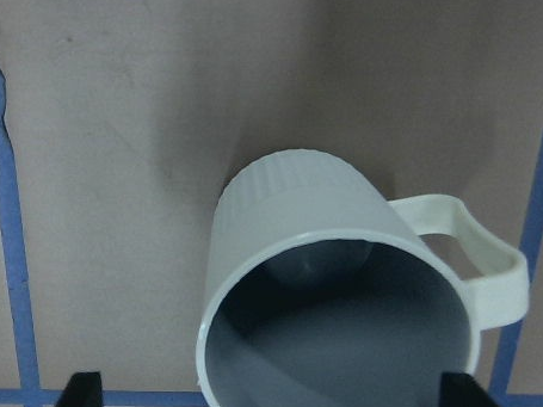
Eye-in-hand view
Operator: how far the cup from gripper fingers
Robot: 8.5 centimetres
